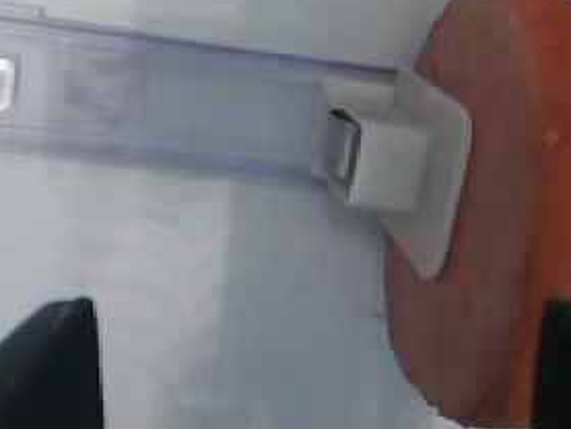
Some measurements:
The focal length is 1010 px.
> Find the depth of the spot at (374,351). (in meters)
It's 0.291 meters away.
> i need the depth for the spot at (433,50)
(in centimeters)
Somewhere near 23.5 centimeters.
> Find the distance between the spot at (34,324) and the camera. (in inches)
Estimated at 4.4 inches.
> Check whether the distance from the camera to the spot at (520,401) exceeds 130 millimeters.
yes
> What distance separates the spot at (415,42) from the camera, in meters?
0.260 meters, roughly.
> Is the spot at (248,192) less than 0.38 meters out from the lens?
yes
